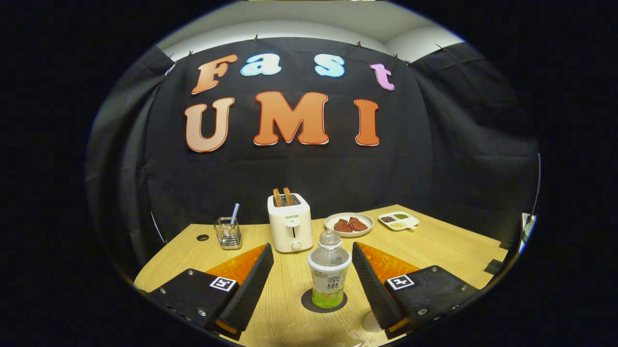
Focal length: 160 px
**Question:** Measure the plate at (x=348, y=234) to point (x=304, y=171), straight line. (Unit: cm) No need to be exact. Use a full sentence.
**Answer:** The real-world distance between the plate at (x=348, y=234) and point (x=304, y=171) is approximately 35 centimeters.

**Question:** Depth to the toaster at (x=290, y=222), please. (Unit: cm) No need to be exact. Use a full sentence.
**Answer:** The camera sees the toaster at (x=290, y=222) at a depth of 36 centimeters.

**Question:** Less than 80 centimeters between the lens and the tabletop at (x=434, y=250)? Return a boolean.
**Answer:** True

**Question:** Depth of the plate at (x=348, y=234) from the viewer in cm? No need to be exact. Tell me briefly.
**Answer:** The camera depth at the plate at (x=348, y=234) is 46 centimeters.

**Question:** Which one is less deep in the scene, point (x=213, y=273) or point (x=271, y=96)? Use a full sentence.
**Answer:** From the camera's viewpoint, the closer of point (x=213, y=273) and point (x=271, y=96) is point (x=213, y=273).

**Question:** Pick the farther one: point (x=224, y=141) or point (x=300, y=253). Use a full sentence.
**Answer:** Given point (x=224, y=141) and point (x=300, y=253), the farther one from the lens is point (x=224, y=141).

